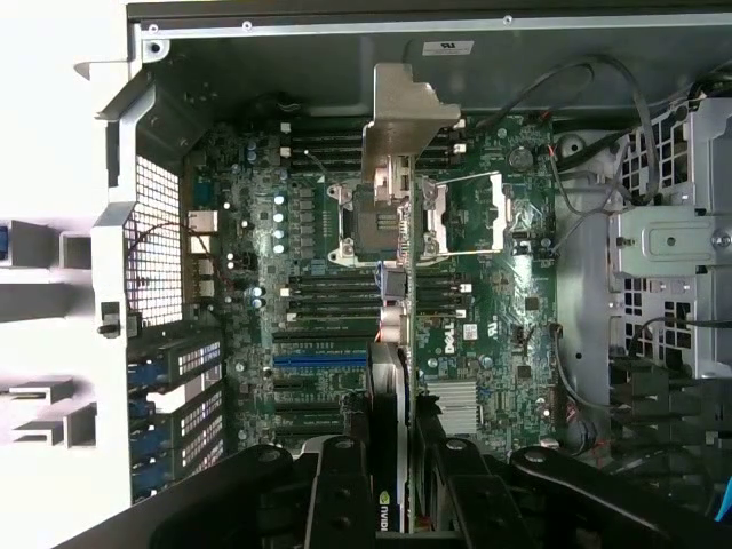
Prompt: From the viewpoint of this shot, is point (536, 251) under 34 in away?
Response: Yep

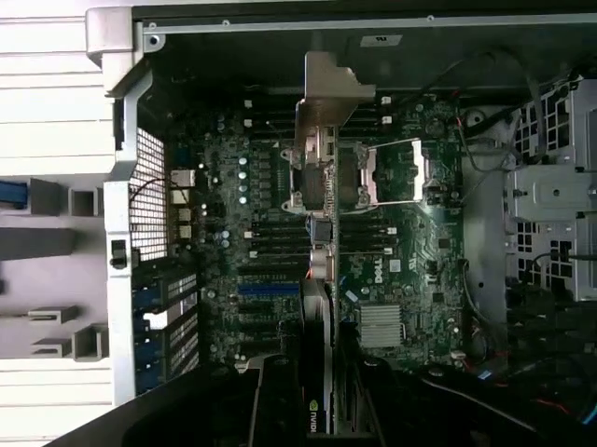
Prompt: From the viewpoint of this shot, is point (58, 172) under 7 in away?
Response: Nope

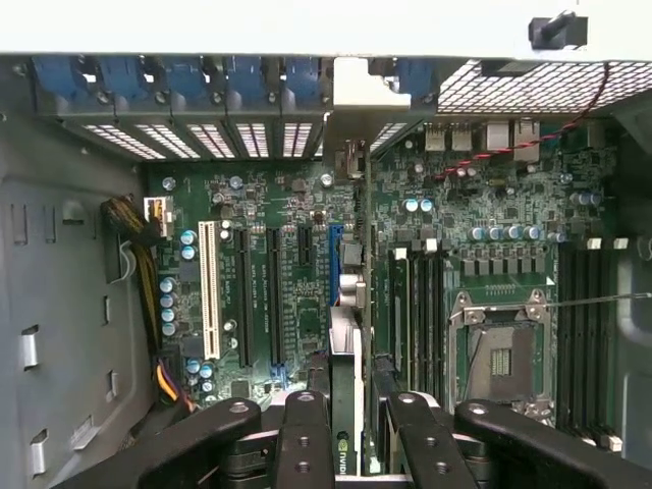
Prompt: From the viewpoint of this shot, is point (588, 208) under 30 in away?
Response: Yep

